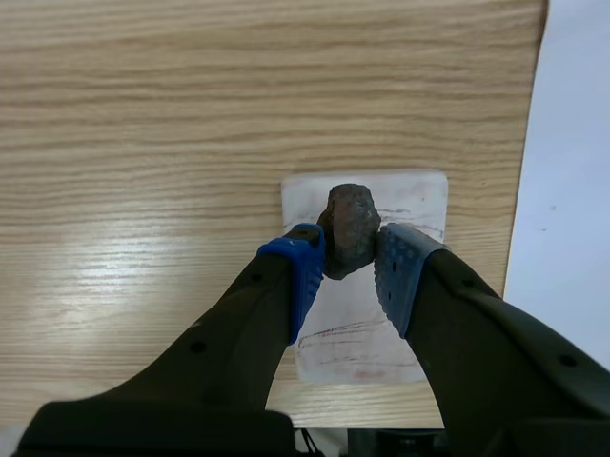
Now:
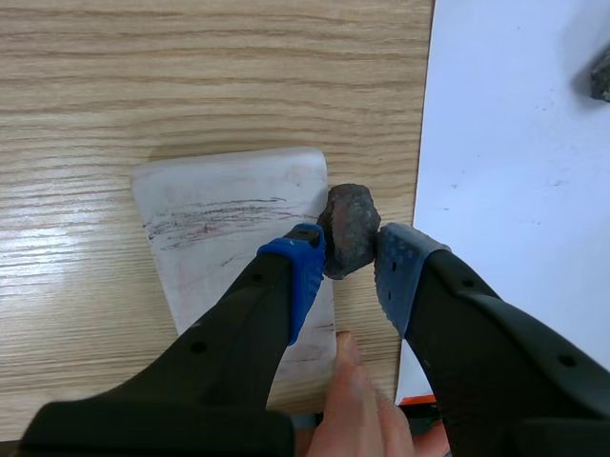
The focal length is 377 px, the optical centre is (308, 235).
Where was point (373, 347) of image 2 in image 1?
hidden
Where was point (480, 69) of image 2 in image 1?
[580, 104]
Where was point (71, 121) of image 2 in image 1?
[229, 148]
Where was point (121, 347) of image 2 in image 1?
hidden
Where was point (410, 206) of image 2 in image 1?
[508, 226]
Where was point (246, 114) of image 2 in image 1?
[369, 144]
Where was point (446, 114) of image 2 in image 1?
[546, 144]
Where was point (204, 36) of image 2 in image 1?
[342, 82]
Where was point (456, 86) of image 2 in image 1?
[556, 119]
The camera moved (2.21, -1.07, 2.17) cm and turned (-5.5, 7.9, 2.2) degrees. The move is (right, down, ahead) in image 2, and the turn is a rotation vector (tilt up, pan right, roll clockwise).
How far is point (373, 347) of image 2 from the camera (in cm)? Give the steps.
In image 1: hidden, so can't triangulate
Estimated depth ≈ 17.7 cm
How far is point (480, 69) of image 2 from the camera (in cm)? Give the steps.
In image 1: (580, 104)
Lens distortion: small
With the camera's turn undone = (580, 104) rotated by (5.5, -7.9, -2.2) degrees = (511, 66)
Parallax in x = 511 - 480 = 31 px
Pixels from centre = 511 - 308 = 203 px
Depth = (focal length × move right - pixels from centre × move ahead) / parallax = (377 × 2.21 - 203 × 2.17) / 31 = (833.17 - 440.51) / 31 = 392.66 / 31 = 12.7 cm
